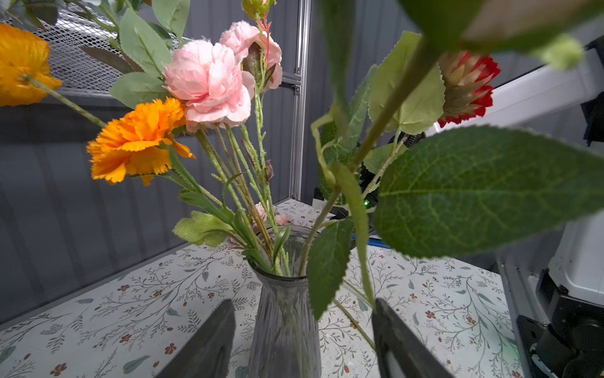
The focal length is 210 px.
### After going 30 cm forward, am I still short of the stem at (x=74, y=106)?
(1) No (2) Yes
(1)

### hand lined up w/ the rose at (x=206, y=79) to within 4 cm?
(1) Yes (2) No
(2)

### Up or down in the image to point at the stem at (x=74, y=106)?
(1) up (2) down
(1)

### which direction should the robot hand go, and how much, to face the smoky ribbed vase at (x=286, y=351) straight on
(1) left by 2 cm, then down by 17 cm (2) left by 2 cm, then up by 17 cm
(1)

### Teleop check — nudging the hand 10 cm forward, would it still be short of the smoky ribbed vase at (x=286, y=351)?
(1) No (2) Yes
(1)

### The stem at (x=74, y=106), left of the hand or right of it?
(1) right (2) left
(2)

### Forward distance along the gripper's axis, fingertips to the rose at (x=206, y=79)?
(1) 12 cm (2) 17 cm
(1)

